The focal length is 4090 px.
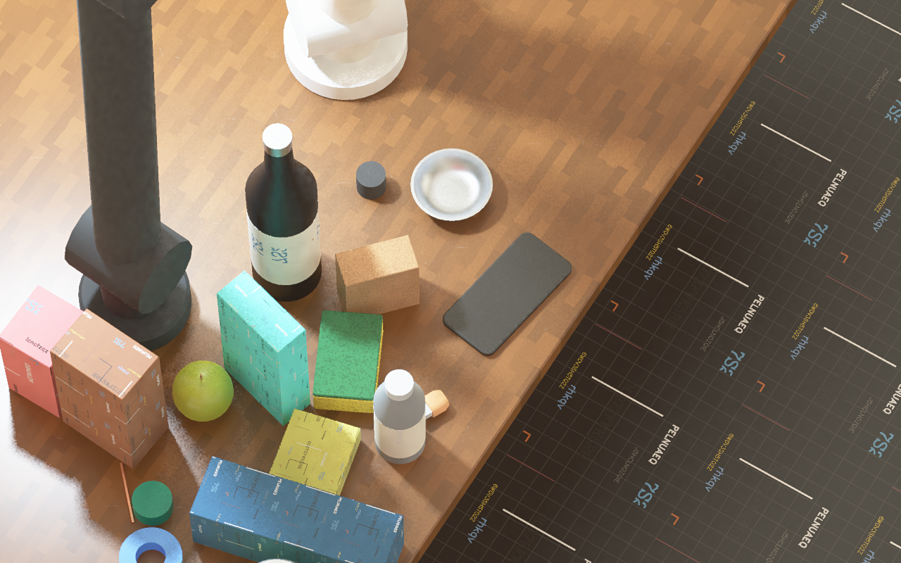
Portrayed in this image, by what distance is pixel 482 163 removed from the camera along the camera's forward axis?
4.49 metres

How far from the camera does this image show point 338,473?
4312 millimetres

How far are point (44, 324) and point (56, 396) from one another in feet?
0.29

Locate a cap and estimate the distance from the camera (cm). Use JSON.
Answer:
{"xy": [371, 180], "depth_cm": 447.2}

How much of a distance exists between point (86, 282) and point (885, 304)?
118.9 cm

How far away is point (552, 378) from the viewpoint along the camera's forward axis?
5.09 m

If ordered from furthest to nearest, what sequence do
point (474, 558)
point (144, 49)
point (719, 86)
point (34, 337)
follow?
point (474, 558)
point (719, 86)
point (34, 337)
point (144, 49)

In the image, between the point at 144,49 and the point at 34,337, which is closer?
the point at 144,49

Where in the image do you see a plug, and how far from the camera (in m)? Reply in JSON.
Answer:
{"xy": [435, 403], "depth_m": 4.362}

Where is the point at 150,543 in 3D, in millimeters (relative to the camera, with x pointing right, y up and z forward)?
(-315, -275, 4289)

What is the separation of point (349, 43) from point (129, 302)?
0.40 metres

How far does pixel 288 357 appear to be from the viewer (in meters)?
4.24

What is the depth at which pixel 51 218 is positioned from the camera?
14.706 ft

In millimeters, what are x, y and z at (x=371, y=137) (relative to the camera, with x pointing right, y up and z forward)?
(-88, 160, 4530)

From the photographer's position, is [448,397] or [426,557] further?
[426,557]

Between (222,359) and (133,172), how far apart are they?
351mm

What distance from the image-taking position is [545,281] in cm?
444.0

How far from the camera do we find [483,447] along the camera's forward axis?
4358 mm

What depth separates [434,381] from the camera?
14.414 ft
